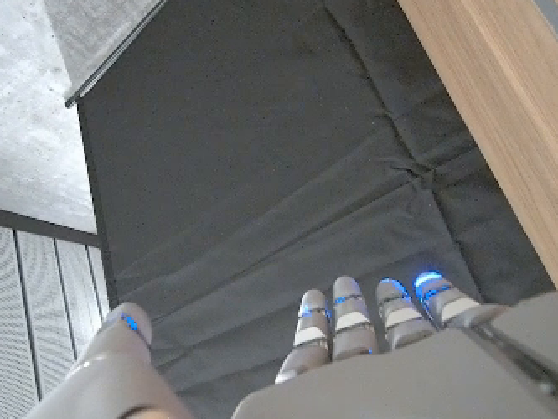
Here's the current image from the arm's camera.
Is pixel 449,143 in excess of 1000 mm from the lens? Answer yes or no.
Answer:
No.
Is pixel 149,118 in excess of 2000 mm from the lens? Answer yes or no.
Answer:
No.
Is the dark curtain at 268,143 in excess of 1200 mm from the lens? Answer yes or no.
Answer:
No.
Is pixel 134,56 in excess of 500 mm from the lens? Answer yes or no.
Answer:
Yes.
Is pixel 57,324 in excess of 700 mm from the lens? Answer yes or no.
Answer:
Yes.
